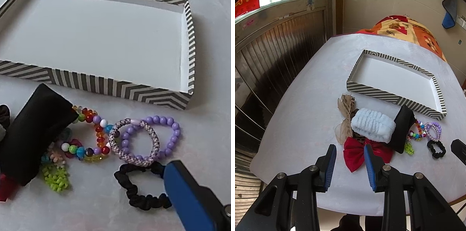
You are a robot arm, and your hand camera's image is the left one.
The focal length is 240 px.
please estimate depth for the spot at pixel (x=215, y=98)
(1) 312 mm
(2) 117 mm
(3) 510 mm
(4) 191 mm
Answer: (1) 312 mm
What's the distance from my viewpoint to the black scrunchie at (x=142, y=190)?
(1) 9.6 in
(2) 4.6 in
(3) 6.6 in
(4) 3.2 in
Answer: (1) 9.6 in
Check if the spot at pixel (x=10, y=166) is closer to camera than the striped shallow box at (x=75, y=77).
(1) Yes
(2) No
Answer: (1) Yes
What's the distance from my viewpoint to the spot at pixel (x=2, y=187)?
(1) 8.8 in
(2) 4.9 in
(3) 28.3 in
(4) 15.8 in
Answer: (1) 8.8 in
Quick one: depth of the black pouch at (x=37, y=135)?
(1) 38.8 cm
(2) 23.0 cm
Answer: (2) 23.0 cm
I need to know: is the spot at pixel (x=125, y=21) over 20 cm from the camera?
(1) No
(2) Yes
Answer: (2) Yes
